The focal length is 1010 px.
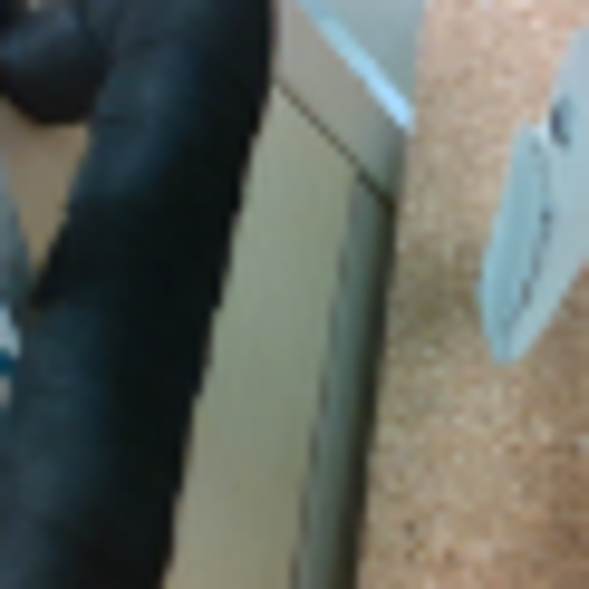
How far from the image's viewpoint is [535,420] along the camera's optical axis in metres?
0.29

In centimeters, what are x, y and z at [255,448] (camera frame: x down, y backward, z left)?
(4.6, -30.4, 1.2)

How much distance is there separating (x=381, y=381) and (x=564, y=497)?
7.6 cm

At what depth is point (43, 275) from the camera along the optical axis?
170 millimetres

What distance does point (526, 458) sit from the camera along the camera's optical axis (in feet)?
0.92

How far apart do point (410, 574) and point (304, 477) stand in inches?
1.95

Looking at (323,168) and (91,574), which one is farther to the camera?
(323,168)

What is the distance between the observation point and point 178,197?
0.570ft

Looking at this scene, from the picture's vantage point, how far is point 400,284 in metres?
0.34

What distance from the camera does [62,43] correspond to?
0.23 metres

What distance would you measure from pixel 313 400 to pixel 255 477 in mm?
40

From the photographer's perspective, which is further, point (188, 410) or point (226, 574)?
point (226, 574)

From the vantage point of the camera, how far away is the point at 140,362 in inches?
6.22

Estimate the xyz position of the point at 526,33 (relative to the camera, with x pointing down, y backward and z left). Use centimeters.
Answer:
(-9.4, -36.9, -8.3)

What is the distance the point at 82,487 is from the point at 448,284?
203 millimetres

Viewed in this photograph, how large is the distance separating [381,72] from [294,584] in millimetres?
221

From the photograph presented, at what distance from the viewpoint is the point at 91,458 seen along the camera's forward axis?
149 mm

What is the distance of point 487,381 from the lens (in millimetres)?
302

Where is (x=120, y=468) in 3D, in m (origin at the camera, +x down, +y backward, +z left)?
(0.026, -0.150, 0.026)

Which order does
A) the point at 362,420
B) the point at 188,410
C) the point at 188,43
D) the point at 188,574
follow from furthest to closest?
1. the point at 362,420
2. the point at 188,574
3. the point at 188,43
4. the point at 188,410

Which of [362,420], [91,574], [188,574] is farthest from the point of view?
[362,420]

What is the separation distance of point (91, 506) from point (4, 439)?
19 millimetres
